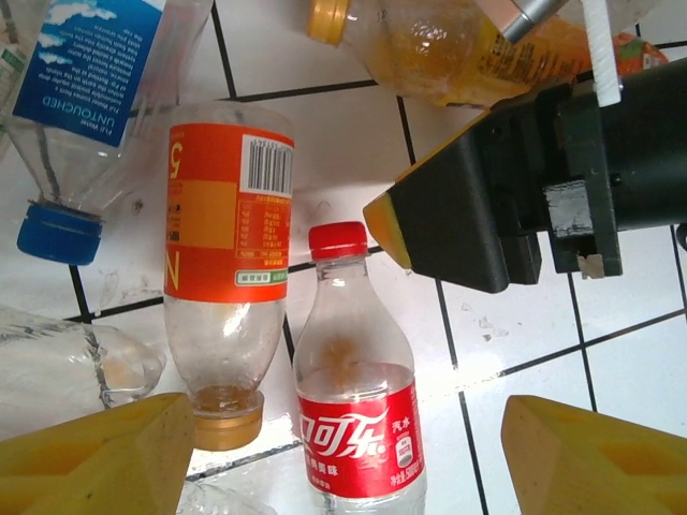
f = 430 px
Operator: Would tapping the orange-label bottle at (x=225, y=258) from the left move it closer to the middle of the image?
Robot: Yes
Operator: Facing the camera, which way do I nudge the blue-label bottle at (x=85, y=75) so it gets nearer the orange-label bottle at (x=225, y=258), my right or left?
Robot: Left
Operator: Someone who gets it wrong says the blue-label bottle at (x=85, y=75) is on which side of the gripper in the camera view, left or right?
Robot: Right
